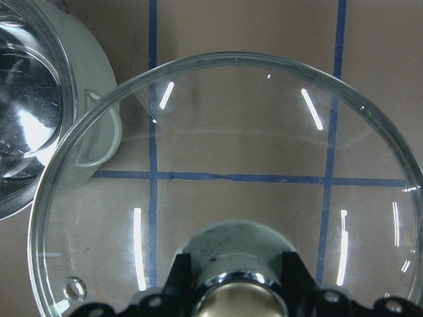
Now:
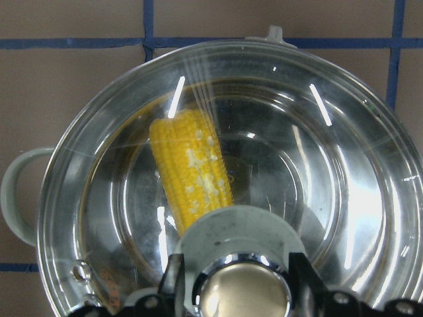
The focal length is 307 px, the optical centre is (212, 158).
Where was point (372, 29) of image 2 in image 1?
out of view
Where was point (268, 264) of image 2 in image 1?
moved
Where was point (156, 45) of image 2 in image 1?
out of view
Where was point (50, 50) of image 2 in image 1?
out of view
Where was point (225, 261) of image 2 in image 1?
moved
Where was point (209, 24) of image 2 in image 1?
out of view
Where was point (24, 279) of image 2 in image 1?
out of view
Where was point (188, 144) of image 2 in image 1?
out of view
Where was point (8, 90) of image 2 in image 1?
out of view
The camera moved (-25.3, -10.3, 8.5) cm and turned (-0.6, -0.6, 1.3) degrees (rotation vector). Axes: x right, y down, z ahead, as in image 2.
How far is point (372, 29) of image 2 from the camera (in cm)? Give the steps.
Same point in image 1: out of view, so can't triangulate
Depth ~ 29.4 cm
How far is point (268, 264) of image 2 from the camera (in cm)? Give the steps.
Same point in image 1: it moved, so can't triangulate
Depth ~ 13.3 cm
